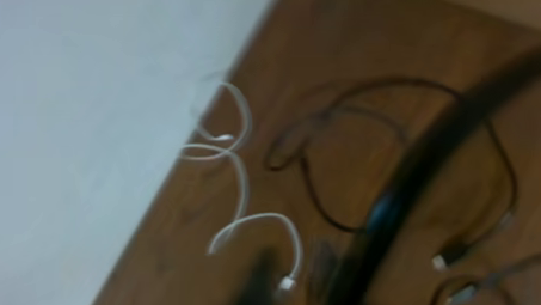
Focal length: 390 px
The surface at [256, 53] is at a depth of 24.8 inches.
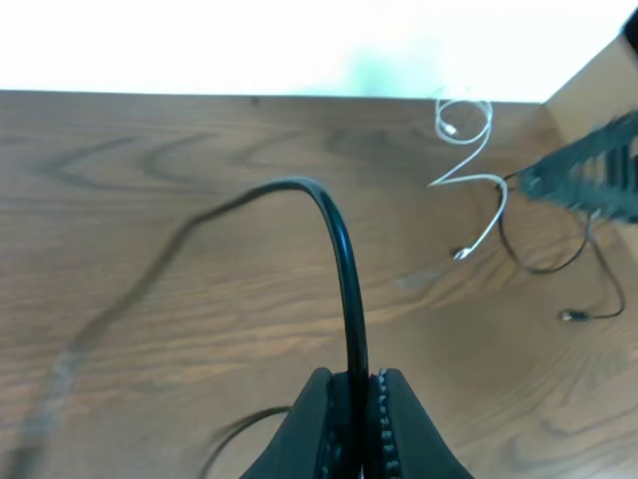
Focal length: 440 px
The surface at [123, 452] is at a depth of 15.1 inches.
